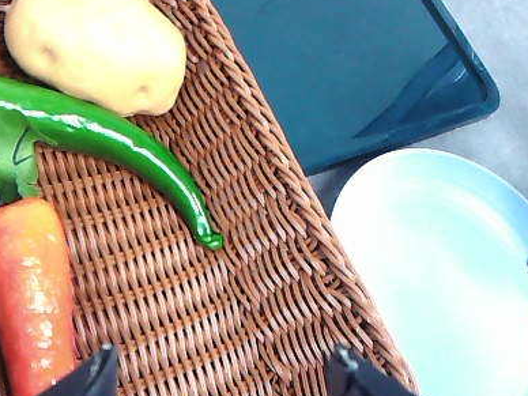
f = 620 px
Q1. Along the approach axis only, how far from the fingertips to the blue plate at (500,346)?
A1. 0.233m in the pointing direction.

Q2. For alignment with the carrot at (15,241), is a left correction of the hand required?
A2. yep

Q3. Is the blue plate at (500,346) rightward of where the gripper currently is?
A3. yep

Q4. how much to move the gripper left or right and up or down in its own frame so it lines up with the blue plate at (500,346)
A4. Move the gripper 0.176m to the right and 0.129m down.

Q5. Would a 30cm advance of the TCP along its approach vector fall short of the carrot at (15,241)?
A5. nope

